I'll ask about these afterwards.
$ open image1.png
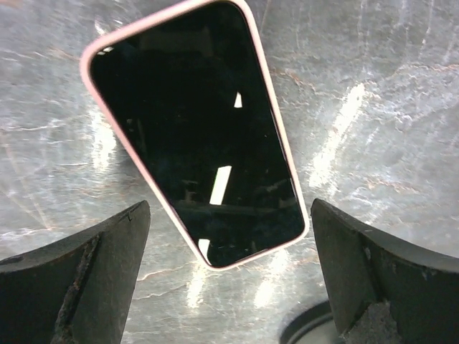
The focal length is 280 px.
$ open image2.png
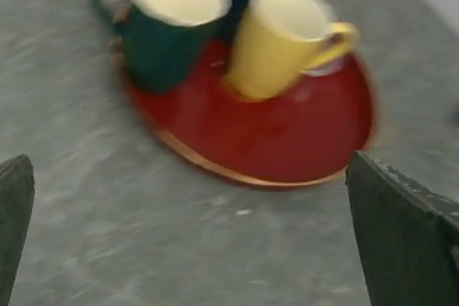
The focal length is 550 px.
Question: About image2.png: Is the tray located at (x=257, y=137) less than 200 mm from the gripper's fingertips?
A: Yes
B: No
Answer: B

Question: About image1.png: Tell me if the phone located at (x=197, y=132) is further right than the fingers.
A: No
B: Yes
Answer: A

